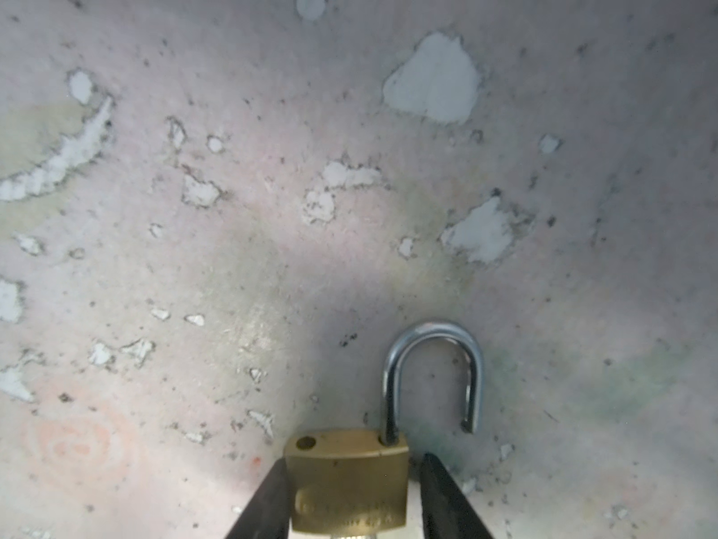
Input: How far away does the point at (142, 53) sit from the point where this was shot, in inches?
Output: 2.9 inches
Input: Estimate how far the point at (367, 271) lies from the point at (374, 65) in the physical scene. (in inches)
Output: 1.8 inches
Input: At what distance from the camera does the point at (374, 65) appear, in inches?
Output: 2.9 inches
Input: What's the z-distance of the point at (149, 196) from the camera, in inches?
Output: 3.1 inches
